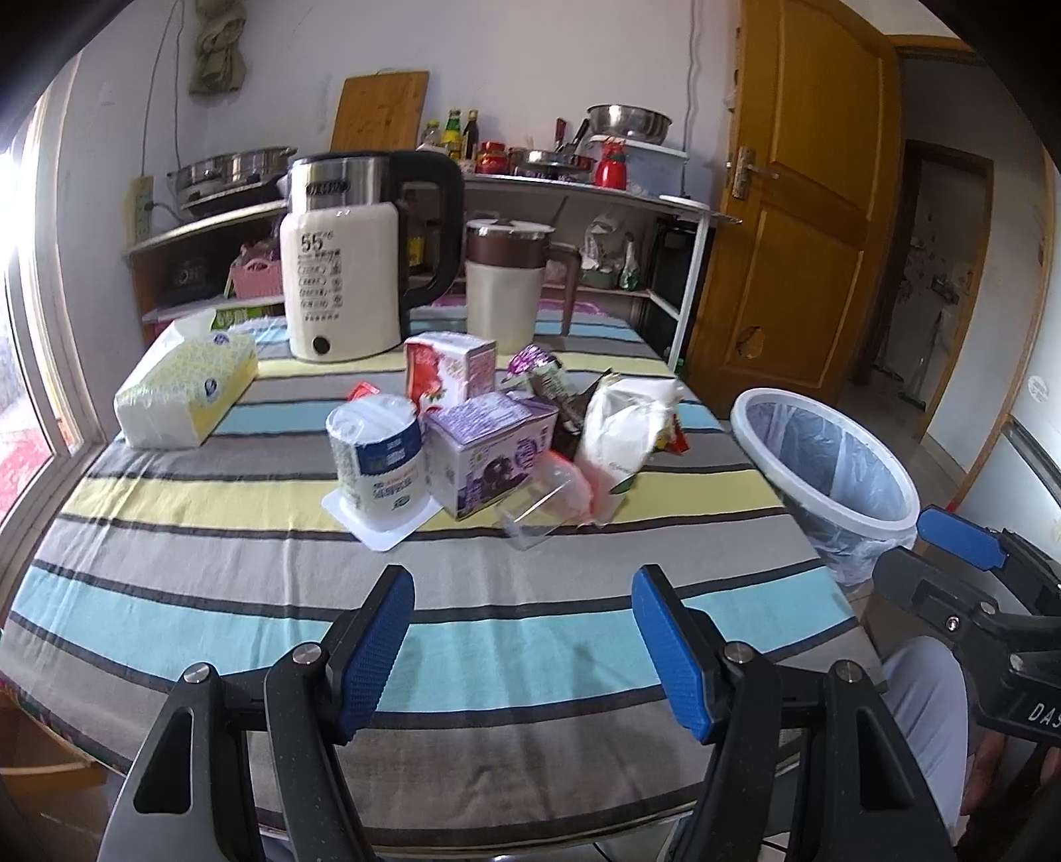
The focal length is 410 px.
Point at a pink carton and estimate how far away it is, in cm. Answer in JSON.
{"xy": [451, 369], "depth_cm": 24.3}
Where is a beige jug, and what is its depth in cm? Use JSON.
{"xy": [504, 286], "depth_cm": 37.2}
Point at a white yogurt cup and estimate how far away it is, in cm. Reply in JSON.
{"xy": [382, 458], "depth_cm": 19.0}
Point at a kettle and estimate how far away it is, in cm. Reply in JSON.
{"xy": [345, 272], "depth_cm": 33.4}
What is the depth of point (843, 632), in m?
0.174
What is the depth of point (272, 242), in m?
0.860
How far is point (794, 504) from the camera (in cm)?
28.4
